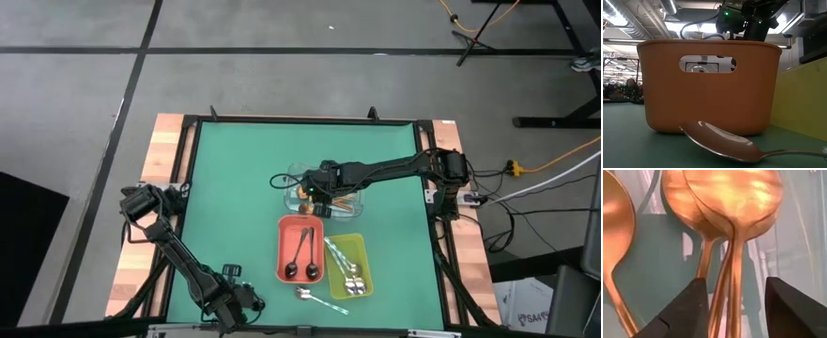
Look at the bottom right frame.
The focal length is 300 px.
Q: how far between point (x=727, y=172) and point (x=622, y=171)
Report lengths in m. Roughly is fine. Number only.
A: 0.05
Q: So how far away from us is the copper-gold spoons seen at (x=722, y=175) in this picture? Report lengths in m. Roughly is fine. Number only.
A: 0.13
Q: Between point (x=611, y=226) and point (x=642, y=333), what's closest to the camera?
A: point (x=642, y=333)
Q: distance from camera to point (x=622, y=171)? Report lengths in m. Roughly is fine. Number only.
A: 0.14
